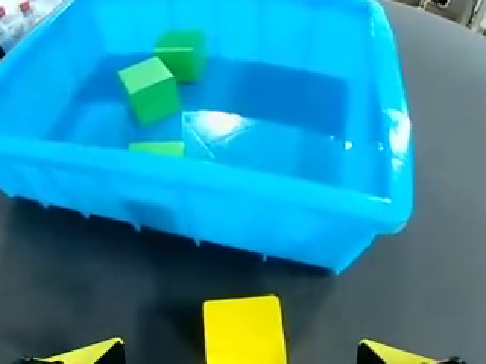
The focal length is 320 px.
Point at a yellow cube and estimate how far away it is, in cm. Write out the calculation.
Location: (245, 335)
Edges: (204, 340), (284, 333)
Apparent span = √((284 - 204)² + (340 - 333)²) = 80 px
True span ≈ 3.1 cm
Distance from the camera = focal length · true span / apparent span = 320 · 3.1 / 80 = 12.4 cm
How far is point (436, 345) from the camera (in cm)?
14.0
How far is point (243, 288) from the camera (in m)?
0.157
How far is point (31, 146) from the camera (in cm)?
10.9
